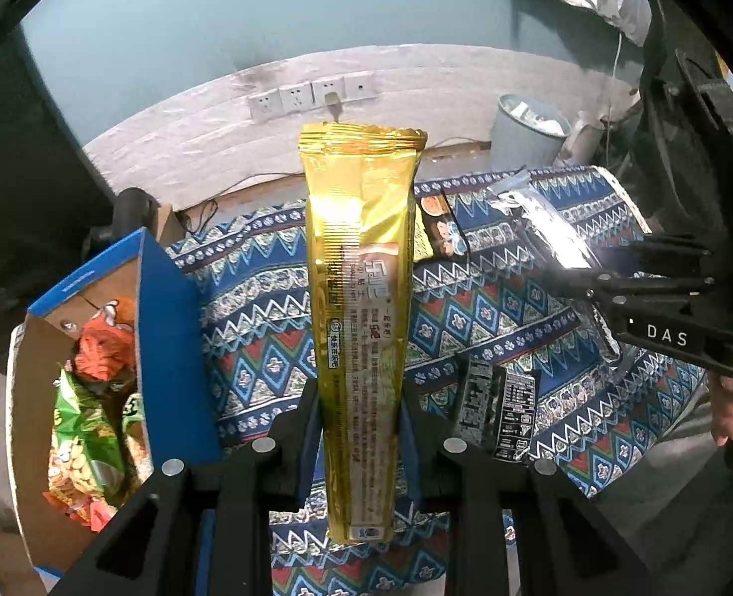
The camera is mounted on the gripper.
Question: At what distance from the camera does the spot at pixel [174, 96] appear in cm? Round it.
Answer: around 53 cm

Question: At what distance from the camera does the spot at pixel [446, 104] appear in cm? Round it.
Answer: around 79 cm

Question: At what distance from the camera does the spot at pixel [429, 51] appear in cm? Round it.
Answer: around 62 cm

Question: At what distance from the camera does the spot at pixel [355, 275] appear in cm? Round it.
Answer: around 9 cm

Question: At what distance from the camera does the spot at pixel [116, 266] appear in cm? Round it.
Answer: around 23 cm

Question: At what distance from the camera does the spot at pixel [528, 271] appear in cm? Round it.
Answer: around 33 cm

